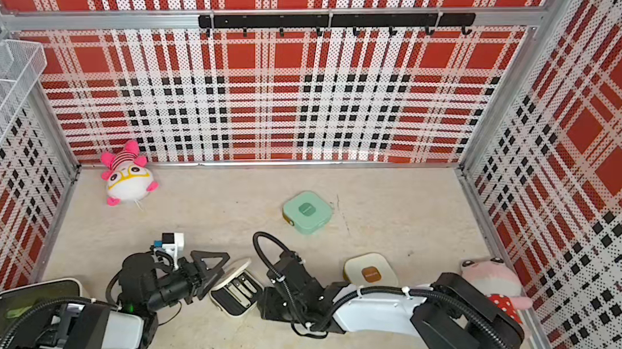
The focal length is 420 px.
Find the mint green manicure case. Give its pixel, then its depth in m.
(307, 212), 1.091 m
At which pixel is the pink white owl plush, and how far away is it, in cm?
(128, 178), 110.2 cm
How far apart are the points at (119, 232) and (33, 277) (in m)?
0.236
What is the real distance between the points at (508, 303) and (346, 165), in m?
0.591
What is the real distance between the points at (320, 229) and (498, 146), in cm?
54.3
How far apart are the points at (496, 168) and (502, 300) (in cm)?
41.7
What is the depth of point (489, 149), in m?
1.172
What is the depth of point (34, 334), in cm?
49.7
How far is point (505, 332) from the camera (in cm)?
50.5
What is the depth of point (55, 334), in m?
0.536
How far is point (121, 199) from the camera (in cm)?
110.9
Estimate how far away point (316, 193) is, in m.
1.152
